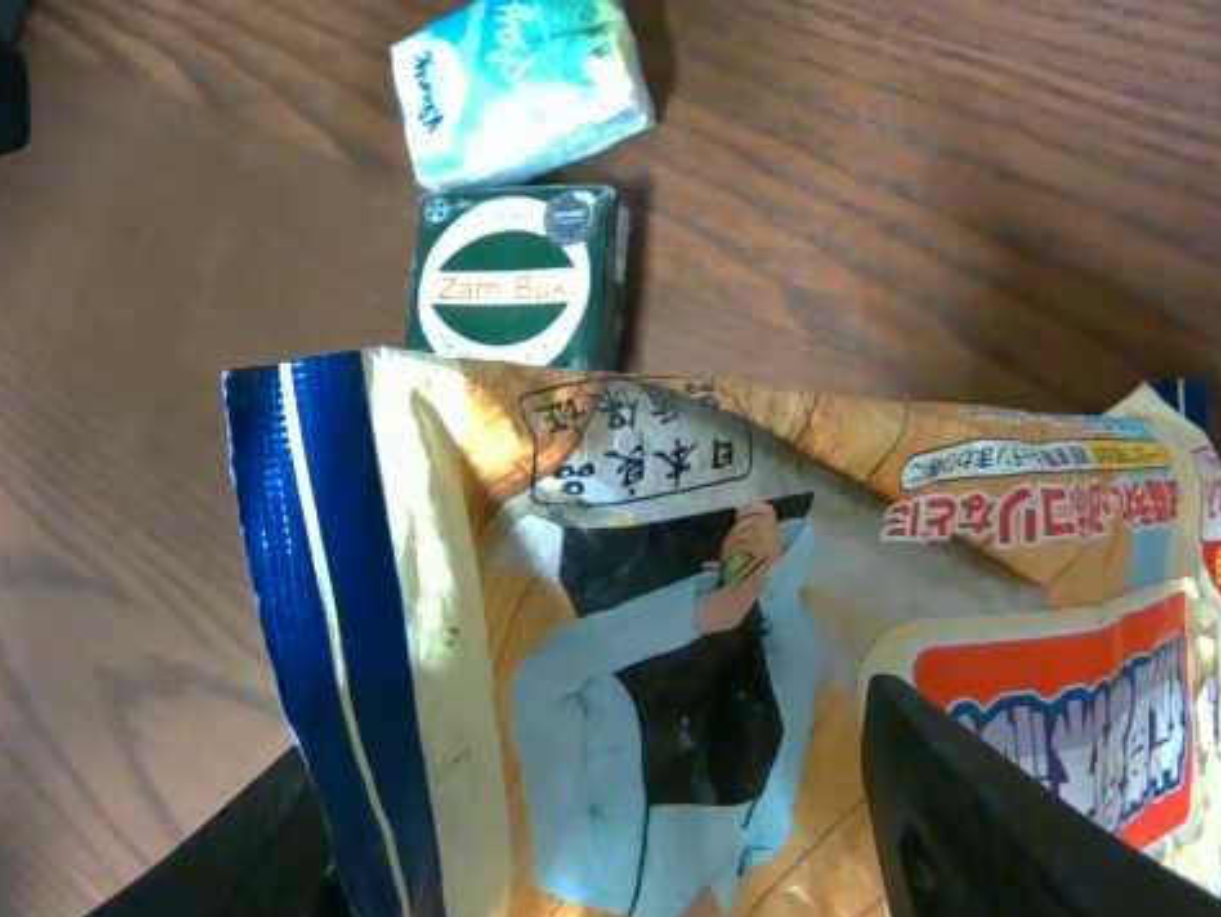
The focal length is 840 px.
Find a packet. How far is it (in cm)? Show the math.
Position in the image: (519, 73)
Edges: (405, 116), (637, 54)
Size in pixels = √((637 - 405)² + (116 - 54)²) = 240 px
True size ≈ 7.4 cm
Depth = focal length · true size / size in pixels = 840 · 7.4 / 240 = 25.9 cm
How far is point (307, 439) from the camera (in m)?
0.065
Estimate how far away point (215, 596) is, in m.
0.301
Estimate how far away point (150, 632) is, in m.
0.308
